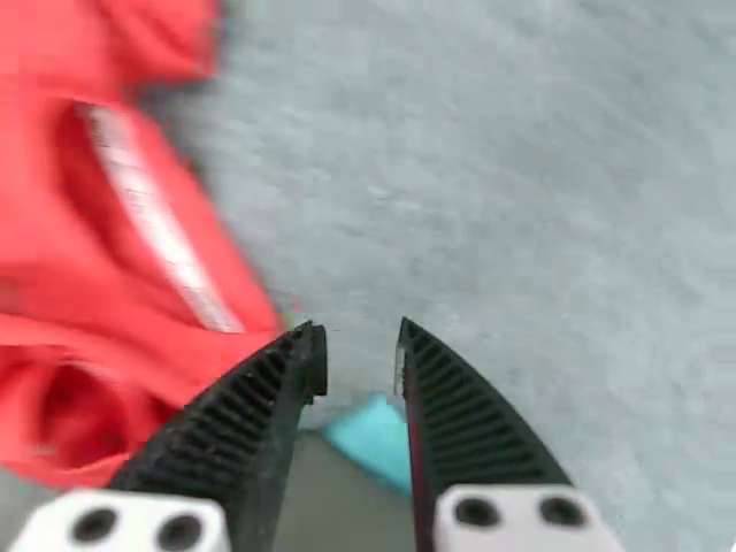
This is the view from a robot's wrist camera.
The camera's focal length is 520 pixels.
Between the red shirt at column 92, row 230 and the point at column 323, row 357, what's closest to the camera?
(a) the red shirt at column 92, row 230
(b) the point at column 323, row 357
b
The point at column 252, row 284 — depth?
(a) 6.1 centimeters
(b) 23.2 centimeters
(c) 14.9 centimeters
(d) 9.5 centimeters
b
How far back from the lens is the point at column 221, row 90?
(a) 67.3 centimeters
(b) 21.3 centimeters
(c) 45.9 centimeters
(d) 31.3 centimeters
b
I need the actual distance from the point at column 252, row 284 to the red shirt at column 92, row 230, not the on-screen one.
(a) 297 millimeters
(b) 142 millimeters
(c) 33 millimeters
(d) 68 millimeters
d
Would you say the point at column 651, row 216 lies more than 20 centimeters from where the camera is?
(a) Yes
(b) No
a
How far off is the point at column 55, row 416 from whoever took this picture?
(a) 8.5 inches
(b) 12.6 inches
a
